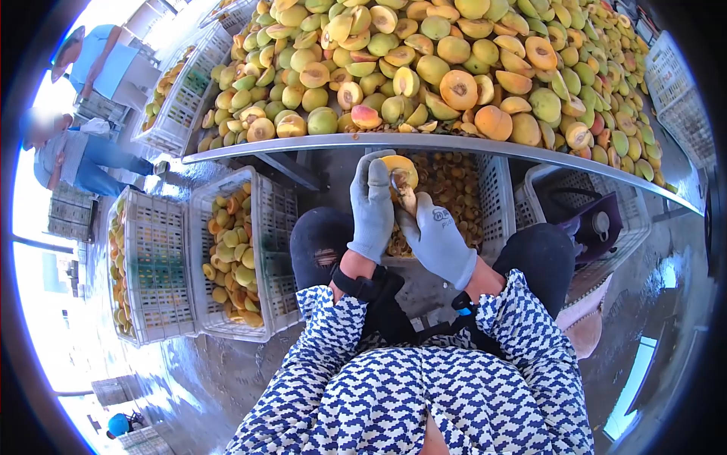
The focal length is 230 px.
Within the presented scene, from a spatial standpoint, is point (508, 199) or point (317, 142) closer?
point (317, 142)

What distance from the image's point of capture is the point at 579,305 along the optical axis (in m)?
0.38

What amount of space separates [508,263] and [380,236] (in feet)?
0.68

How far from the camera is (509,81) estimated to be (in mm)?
286

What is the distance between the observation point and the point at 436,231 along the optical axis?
0.876 ft

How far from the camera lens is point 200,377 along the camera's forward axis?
817 mm

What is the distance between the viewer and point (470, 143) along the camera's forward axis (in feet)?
1.09

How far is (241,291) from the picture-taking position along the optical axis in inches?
26.42

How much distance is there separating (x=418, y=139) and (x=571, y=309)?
55.4 centimetres

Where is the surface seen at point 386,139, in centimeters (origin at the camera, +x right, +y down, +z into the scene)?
(2.9, -13.7, 36.2)

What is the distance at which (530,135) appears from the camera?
302mm

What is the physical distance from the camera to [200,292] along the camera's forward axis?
0.62 m

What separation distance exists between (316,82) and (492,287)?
480 millimetres

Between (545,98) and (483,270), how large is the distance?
1.050 feet

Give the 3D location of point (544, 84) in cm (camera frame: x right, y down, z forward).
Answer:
(35.5, -28.3, 30.5)

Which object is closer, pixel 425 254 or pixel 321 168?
pixel 425 254

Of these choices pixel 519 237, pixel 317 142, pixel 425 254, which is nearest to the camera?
pixel 425 254

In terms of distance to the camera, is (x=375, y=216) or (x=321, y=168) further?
(x=321, y=168)

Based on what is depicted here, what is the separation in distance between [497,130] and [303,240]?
35.7 cm

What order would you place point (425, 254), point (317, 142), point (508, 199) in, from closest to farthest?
point (425, 254)
point (317, 142)
point (508, 199)

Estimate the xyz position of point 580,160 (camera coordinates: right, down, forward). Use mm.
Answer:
(407, -123, 296)

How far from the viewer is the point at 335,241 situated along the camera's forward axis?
35.0cm

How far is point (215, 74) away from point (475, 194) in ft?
3.08
